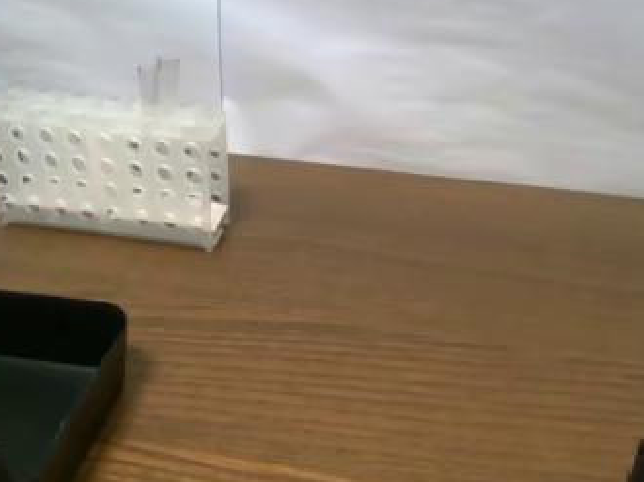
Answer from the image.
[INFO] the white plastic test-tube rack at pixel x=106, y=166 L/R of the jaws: left
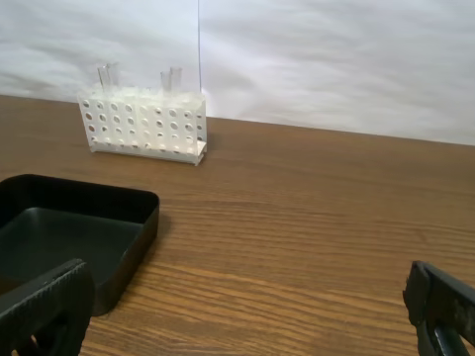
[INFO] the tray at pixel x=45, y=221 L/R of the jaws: left
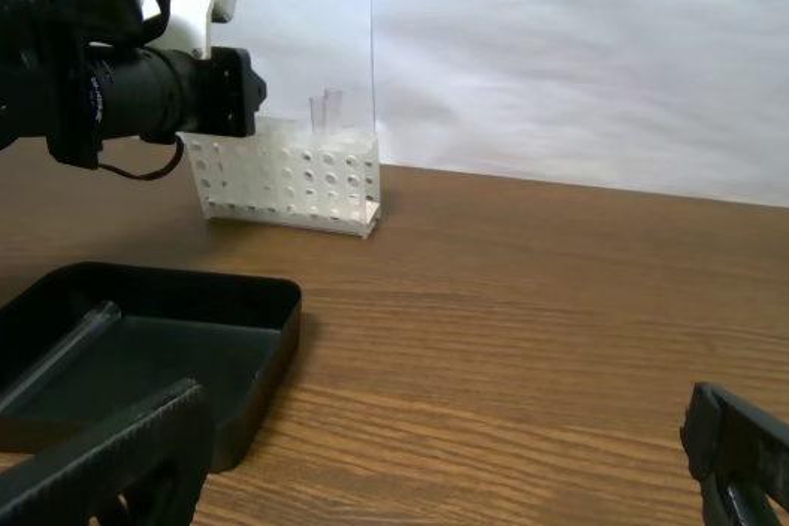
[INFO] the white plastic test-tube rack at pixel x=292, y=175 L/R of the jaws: left
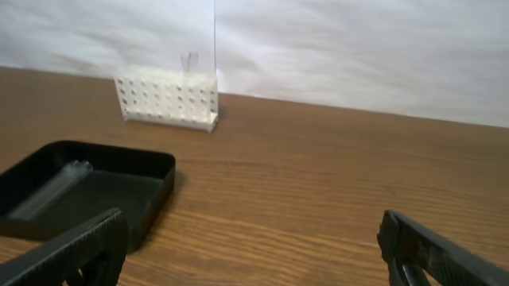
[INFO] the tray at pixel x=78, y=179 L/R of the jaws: left
